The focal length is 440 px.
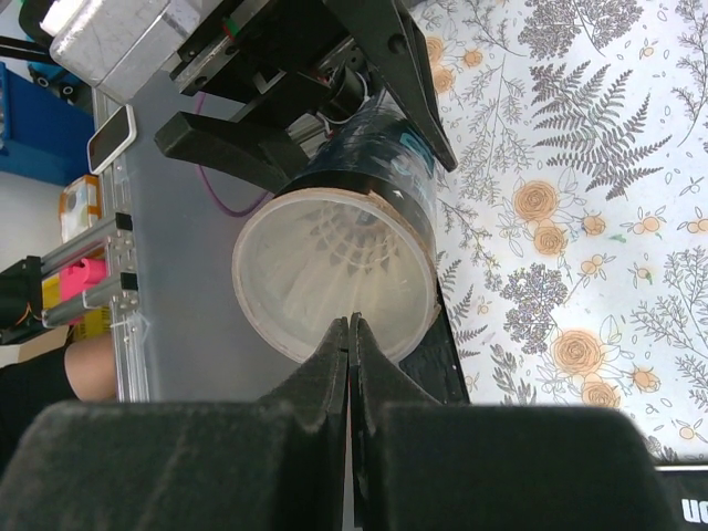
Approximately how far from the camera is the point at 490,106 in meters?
0.452

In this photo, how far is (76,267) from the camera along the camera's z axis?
0.822 m

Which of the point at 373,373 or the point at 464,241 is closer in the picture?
the point at 373,373

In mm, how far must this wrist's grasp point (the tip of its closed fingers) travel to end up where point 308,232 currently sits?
36

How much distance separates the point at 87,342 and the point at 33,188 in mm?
1583

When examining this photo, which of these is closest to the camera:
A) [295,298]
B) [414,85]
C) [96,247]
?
[295,298]

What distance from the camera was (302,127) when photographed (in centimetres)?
57.1

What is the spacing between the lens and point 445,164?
0.769 feet

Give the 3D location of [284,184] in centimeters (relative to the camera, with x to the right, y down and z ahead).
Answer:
(-3.7, -4.6, 23.5)

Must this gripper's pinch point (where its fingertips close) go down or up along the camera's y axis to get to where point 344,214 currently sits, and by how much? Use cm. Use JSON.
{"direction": "up", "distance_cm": 3.9}

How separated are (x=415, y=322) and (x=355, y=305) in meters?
0.029

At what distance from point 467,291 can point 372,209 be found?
34.2 centimetres

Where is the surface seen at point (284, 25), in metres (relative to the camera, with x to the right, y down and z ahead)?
(-0.029, -0.103, 0.181)

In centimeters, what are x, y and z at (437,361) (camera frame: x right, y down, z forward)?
(8.7, 9.5, 45.6)

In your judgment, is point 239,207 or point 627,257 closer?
point 627,257

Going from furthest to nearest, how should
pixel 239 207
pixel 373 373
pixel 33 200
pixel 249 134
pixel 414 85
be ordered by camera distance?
1. pixel 33 200
2. pixel 239 207
3. pixel 249 134
4. pixel 414 85
5. pixel 373 373

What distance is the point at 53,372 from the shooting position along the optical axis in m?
0.893

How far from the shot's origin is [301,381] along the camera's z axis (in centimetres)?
8.9

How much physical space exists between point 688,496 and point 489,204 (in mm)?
290

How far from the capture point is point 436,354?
0.458 m

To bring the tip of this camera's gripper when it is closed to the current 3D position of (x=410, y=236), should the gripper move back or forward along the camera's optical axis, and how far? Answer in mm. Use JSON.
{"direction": "back", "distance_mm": 23}

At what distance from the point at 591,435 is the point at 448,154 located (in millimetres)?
214

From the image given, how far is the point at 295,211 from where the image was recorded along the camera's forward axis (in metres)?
0.137

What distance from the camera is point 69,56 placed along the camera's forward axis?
12.6 cm

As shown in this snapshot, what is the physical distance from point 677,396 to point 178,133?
412 millimetres

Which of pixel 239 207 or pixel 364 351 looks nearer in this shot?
pixel 364 351

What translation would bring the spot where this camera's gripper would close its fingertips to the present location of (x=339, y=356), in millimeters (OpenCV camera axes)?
(-2, 1, -45)
